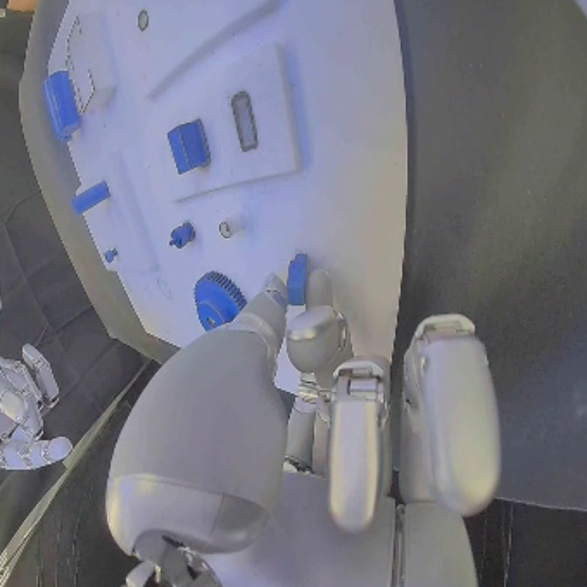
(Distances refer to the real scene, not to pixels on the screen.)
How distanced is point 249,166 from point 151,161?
0.102 metres

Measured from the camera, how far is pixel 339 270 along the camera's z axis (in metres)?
0.135

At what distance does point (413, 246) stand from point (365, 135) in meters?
0.051

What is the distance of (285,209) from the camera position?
13.4cm

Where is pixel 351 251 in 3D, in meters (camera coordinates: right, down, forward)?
(0.032, -0.019, 0.127)

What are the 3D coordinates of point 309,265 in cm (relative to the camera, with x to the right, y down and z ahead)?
(1.0, -1.4, 14.3)

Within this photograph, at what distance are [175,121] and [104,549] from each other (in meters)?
0.812

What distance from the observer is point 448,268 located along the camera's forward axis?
0.367ft

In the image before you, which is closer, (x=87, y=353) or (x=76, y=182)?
(x=76, y=182)

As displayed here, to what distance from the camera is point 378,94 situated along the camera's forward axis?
0.289ft

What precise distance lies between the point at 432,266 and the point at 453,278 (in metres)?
0.013

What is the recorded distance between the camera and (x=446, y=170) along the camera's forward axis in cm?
9.5

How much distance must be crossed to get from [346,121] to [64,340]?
4.017ft

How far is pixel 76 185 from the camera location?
9.84 inches

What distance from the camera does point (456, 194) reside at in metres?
0.097

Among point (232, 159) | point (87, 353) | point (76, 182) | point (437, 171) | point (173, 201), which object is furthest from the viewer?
point (87, 353)

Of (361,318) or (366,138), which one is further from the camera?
(361,318)

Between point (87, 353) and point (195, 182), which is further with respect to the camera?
point (87, 353)

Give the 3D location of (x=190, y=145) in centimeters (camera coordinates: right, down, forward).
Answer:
(-5.6, -6.9, 11.7)

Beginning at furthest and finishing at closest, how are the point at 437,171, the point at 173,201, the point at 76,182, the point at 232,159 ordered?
the point at 76,182 > the point at 173,201 > the point at 232,159 > the point at 437,171

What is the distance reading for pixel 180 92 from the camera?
12.1 cm

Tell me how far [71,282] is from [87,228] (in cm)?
78.3

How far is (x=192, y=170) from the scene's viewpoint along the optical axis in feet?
0.465
